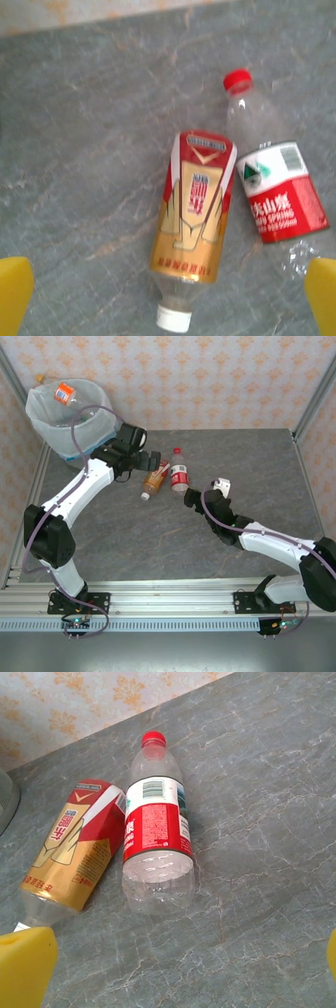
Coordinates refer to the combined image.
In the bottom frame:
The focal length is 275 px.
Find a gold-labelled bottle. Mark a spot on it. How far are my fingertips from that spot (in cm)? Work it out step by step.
Where the fingertips would meet: at (191, 940), depth ≈ 9.3 cm
Gold-labelled bottle: at (72, 858), depth ≈ 27.0 cm
Ahead = object depth - fingertip depth = 27.0 - 9.3 = 17.7 cm
Right of the fingertips ≈ -11.7 cm
Down from the fingertips ≈ -1.5 cm
Straight-line distance = sqrt(ahead^2 + right^2 + down^2) = sqrt(17.7^2 + (-11.7)^2 + (-1.5)^2) = 21.3 cm
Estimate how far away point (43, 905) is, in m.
0.259
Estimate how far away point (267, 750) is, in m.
0.319
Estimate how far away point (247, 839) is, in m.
0.268
